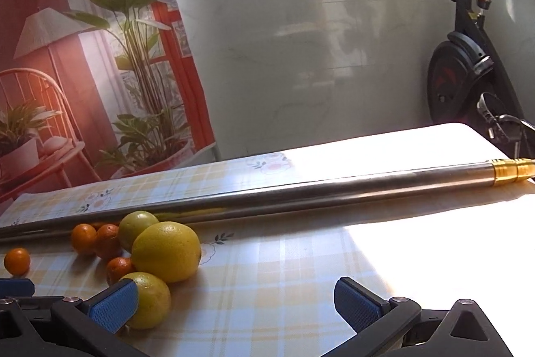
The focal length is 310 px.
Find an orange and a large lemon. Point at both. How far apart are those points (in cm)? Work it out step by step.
Orange: at (17, 261), depth ≈ 32.2 cm
Large lemon: at (165, 250), depth ≈ 24.5 cm
Gap in the image plane ≈ 23.5 cm
Depth gap = 32.2 - 24.5 = 7.7 cm
Distance = √(gap in the image plane² + depth gap²) = √(23.5² + 7.7²) = 24.7 cm
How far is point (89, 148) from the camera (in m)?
0.938
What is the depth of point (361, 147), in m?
0.398
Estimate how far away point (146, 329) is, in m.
0.235
